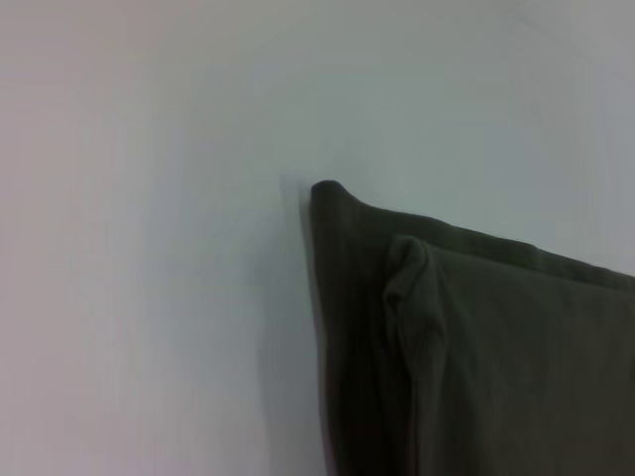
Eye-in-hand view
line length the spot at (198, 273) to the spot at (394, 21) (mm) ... 216
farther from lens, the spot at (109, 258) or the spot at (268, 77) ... spot at (268, 77)
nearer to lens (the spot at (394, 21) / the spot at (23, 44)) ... spot at (23, 44)
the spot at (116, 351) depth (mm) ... 178
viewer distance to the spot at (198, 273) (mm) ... 203
